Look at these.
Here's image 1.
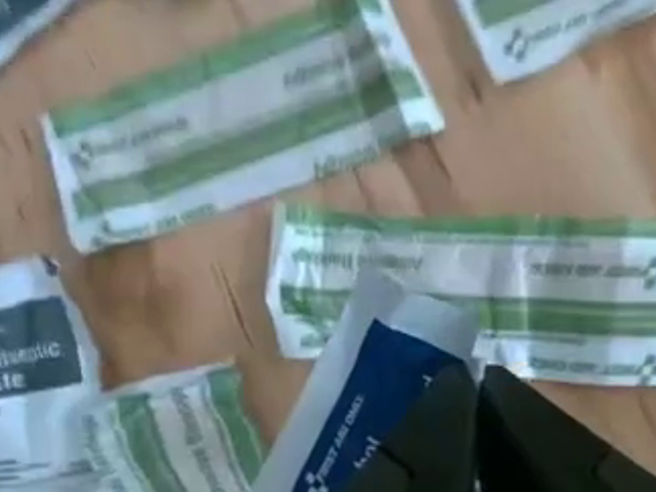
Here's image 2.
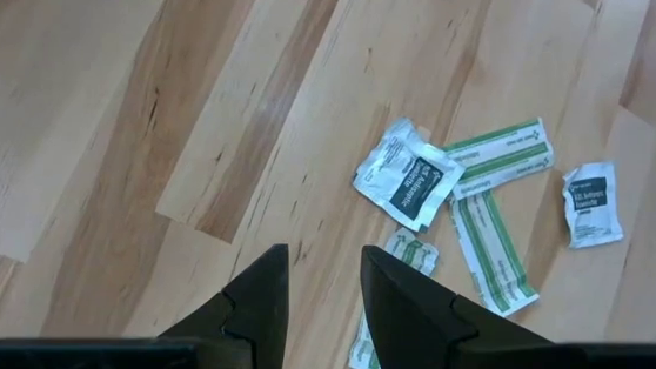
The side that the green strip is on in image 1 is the left.
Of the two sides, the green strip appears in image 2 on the right.
